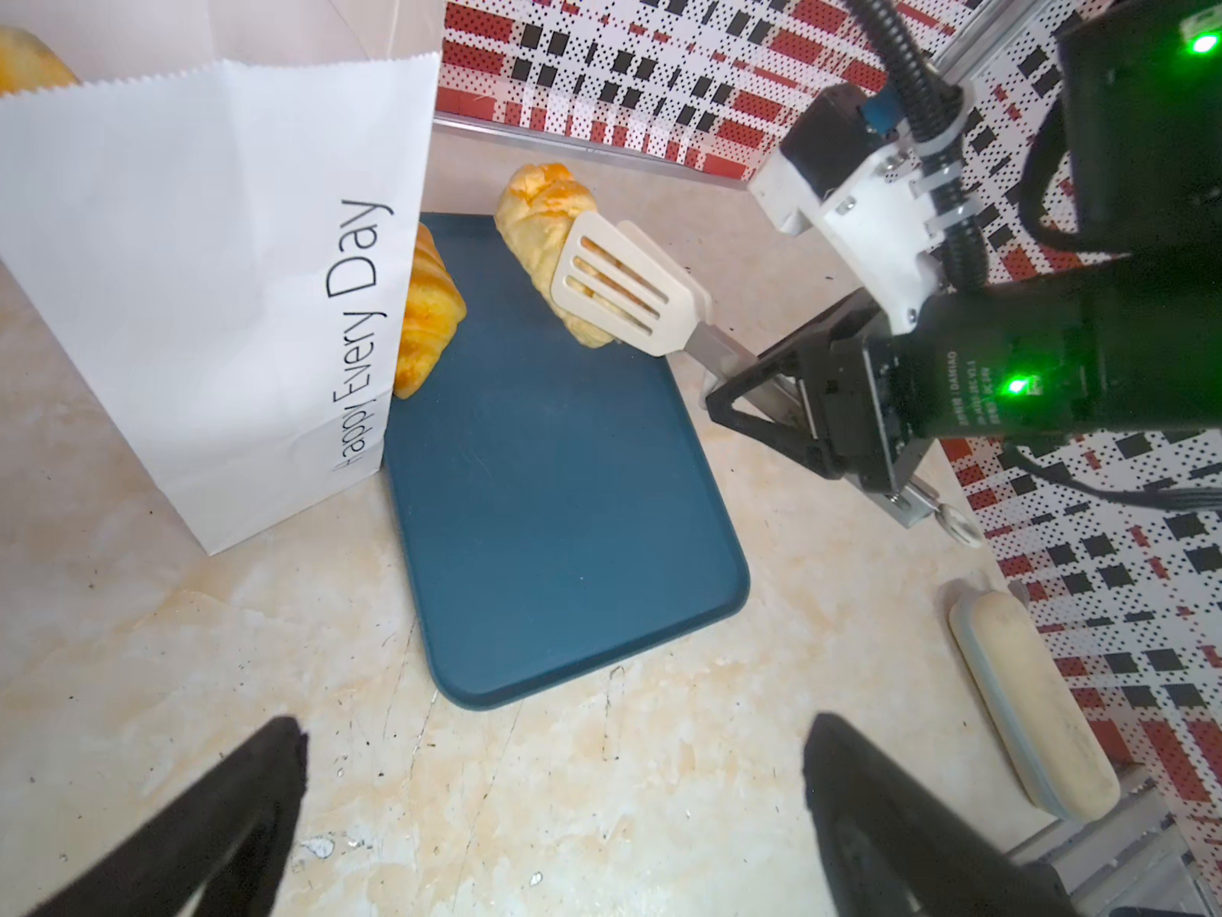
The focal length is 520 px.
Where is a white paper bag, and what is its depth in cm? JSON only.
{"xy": [195, 202], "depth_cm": 13.1}
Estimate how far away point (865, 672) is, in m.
0.450
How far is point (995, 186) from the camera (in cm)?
61.4
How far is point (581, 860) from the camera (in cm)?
31.9
